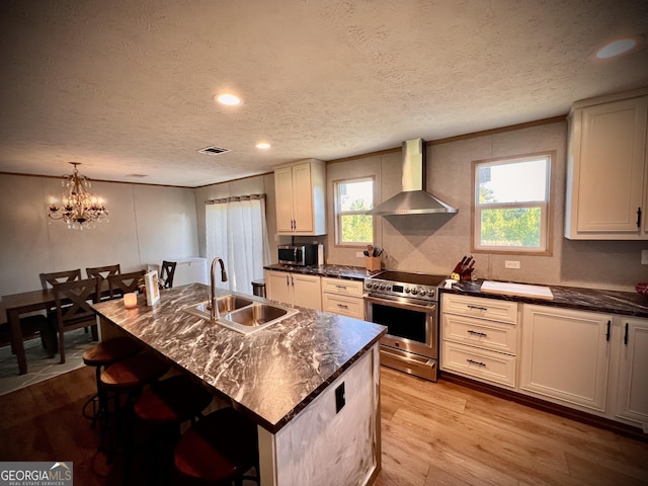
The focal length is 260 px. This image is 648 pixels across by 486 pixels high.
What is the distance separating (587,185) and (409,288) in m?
1.61

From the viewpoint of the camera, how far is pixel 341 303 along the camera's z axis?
10.4ft

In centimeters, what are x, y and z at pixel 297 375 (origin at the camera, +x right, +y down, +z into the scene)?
(-11, 56, 112)

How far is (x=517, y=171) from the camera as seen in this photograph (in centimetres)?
259

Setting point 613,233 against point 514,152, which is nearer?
point 613,233

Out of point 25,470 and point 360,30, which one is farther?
point 25,470

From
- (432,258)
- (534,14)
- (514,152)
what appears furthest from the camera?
(432,258)

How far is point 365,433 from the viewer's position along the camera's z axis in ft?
4.90

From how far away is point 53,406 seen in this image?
7.68 feet

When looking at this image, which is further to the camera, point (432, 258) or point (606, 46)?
point (432, 258)

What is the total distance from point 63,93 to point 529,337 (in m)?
3.77

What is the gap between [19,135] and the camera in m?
2.32

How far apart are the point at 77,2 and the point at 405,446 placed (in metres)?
2.91

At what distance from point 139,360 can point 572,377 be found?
125 inches

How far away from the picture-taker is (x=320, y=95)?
1.84 meters

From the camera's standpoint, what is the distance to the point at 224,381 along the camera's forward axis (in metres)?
1.08

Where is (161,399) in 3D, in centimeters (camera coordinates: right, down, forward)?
(-91, 87, 147)

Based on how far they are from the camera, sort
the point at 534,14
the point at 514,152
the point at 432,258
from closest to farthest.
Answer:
the point at 534,14, the point at 514,152, the point at 432,258

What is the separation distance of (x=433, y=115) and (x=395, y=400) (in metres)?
2.50

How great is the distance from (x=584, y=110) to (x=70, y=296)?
546 cm

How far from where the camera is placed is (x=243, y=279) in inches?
198

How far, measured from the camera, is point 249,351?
1.34 metres

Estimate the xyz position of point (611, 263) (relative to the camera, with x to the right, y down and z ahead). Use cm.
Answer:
(242, 17, 221)
